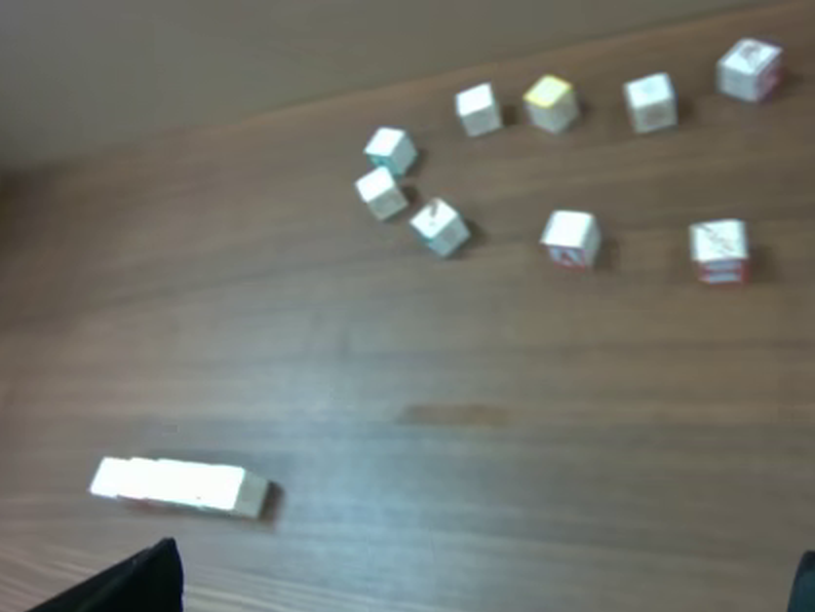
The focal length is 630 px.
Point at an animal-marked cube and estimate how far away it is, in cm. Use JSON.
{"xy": [749, 69], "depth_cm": 47.0}
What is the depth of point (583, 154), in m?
0.53
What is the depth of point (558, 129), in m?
0.55
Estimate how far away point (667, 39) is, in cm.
55.4
